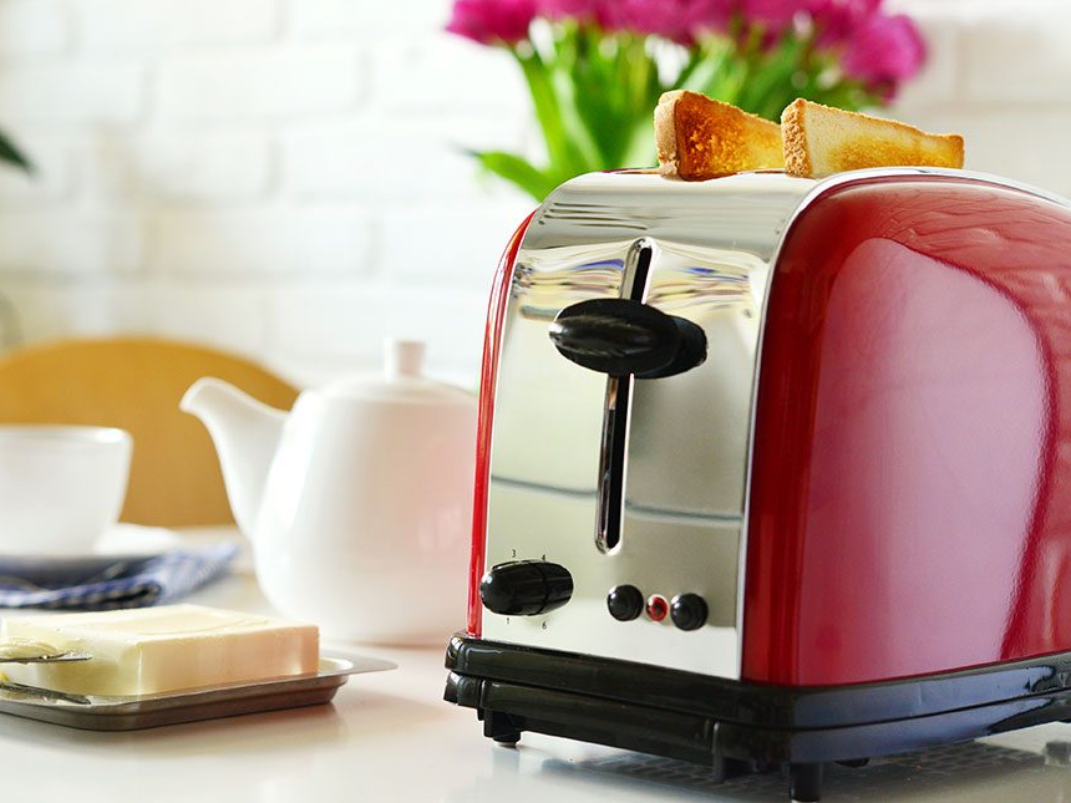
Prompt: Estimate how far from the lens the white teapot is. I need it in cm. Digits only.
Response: 115.2

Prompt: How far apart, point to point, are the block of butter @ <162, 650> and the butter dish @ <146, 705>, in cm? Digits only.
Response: 2.4

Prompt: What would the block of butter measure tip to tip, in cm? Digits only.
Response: 11.9

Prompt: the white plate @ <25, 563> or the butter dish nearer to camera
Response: butter dish

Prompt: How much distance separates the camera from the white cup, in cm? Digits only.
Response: 132.4

